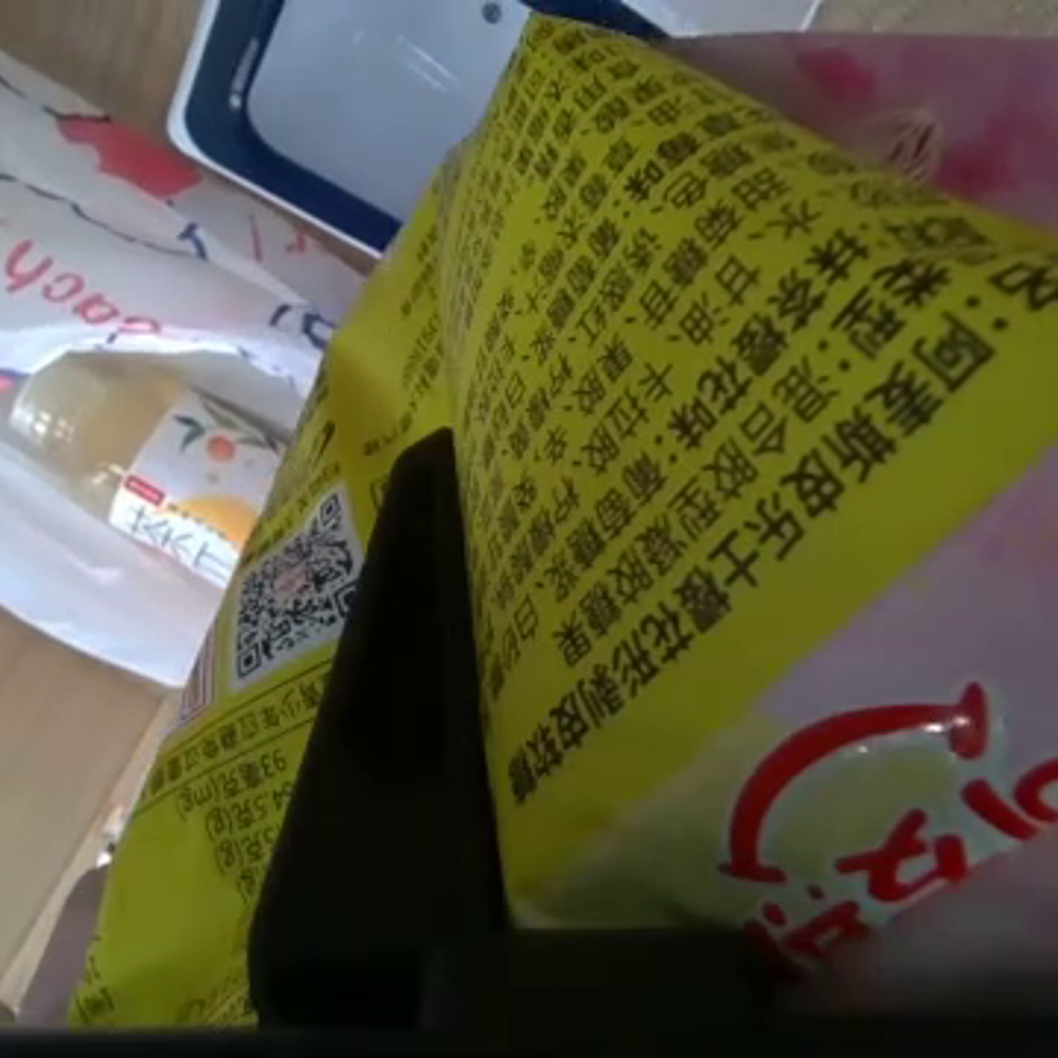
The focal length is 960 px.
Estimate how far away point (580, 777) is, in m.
0.070
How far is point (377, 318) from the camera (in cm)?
13.7
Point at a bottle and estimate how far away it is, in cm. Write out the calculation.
Location: (163, 456)
Edge pixels: (105, 518), (184, 380)
Size in pixels = sqrt((184 - 105)**2 + (518 - 380)**2) = 159 px
Actual size ~ 6.7 cm
Depth = focal length * actual size / size in pixels = 960 * 6.7 / 159 = 40.5 cm
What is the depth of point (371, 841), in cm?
7.2
